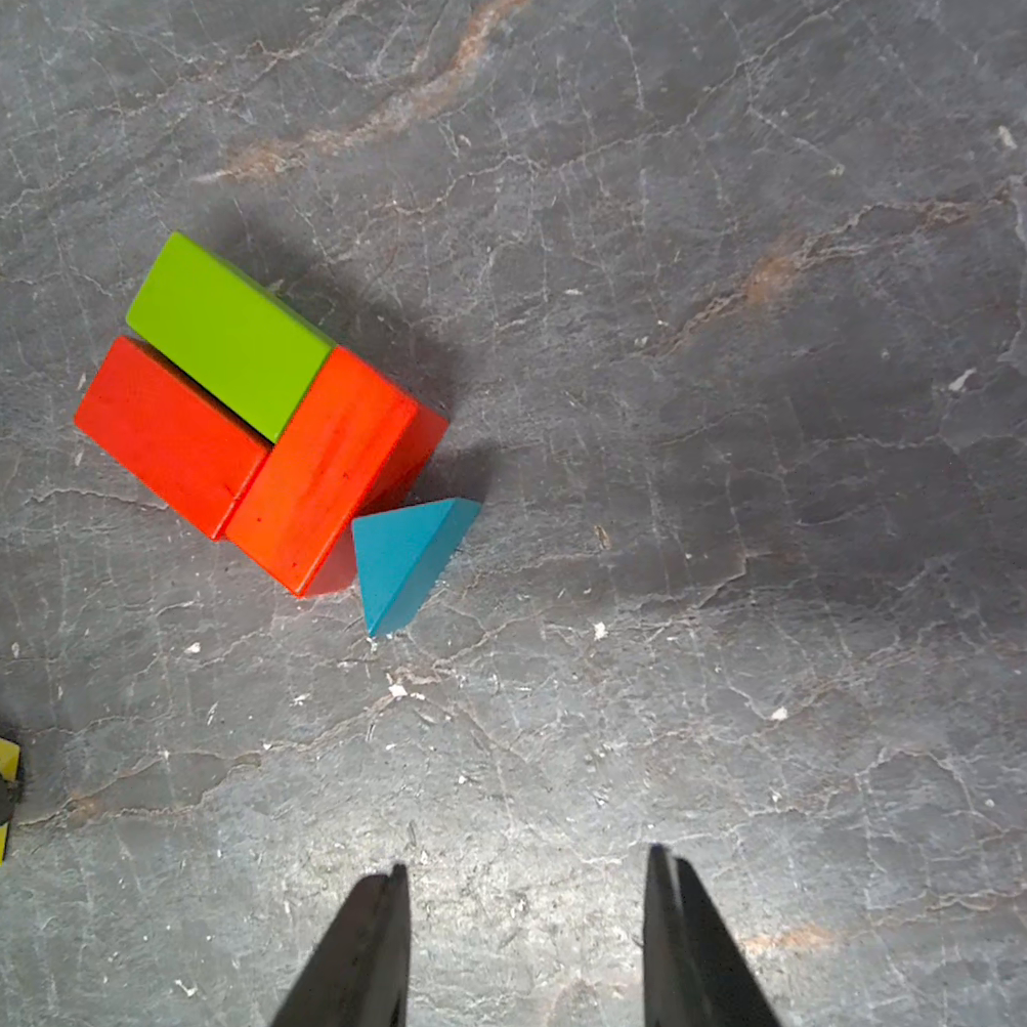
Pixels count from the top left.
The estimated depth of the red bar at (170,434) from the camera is 20 cm.
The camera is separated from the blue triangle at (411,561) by 19 cm.
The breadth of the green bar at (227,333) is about 3 cm.
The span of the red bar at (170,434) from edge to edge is 3 cm.
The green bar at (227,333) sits 20 cm from the camera.
